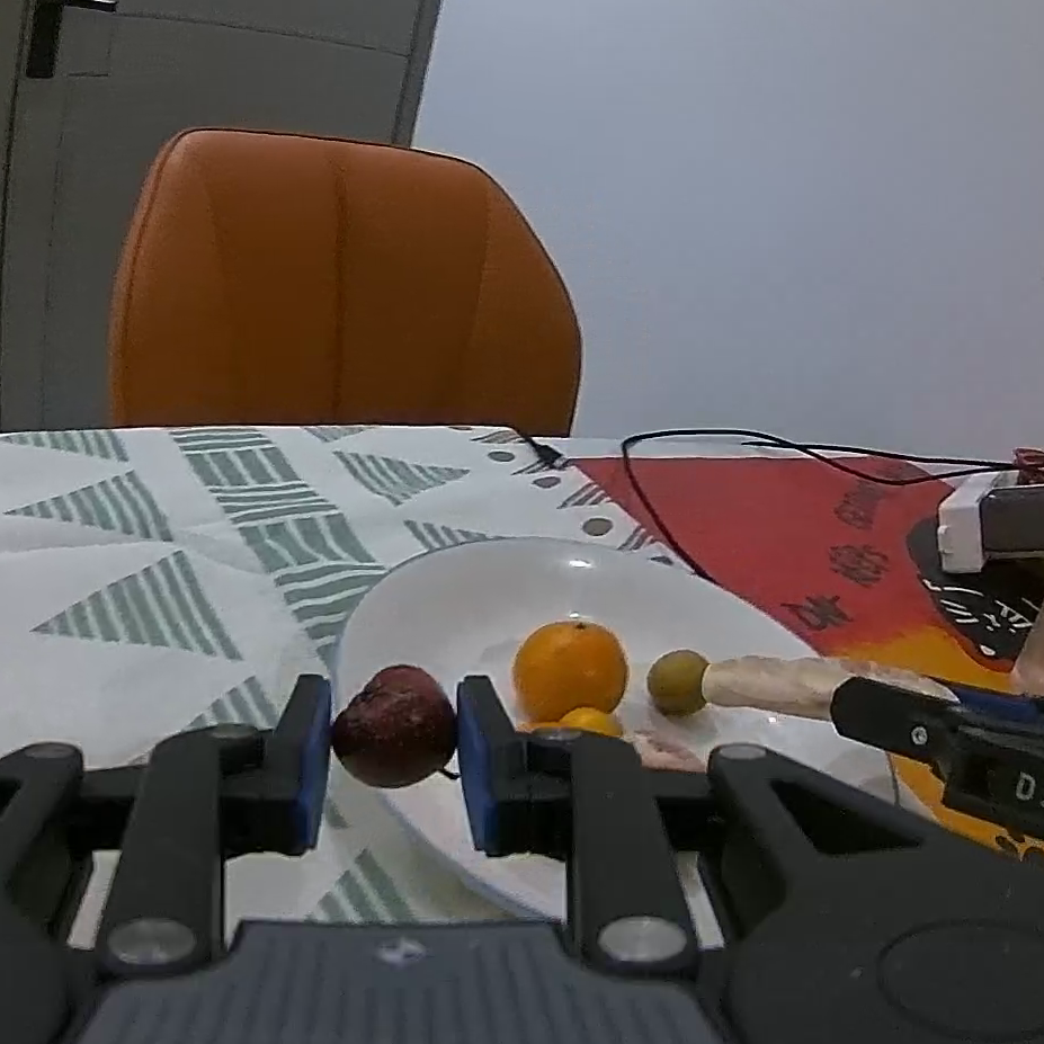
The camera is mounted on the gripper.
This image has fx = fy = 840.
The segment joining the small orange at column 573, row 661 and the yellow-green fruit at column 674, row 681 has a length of 0.05 m.
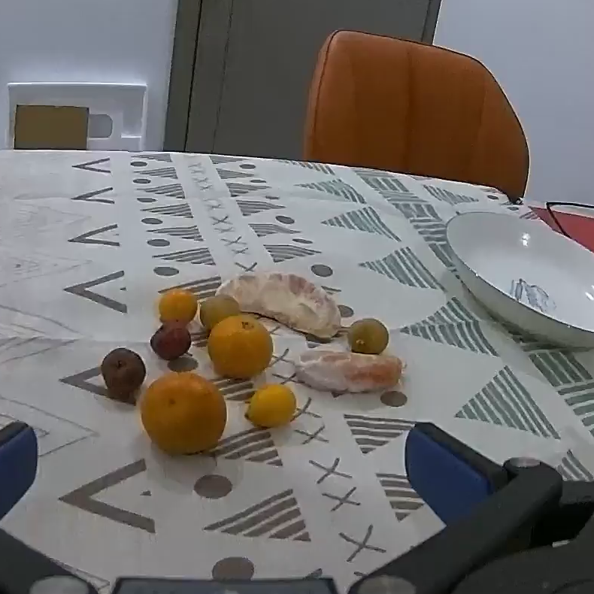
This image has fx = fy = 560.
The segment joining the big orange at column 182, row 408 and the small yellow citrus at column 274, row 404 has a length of 0.06 m.
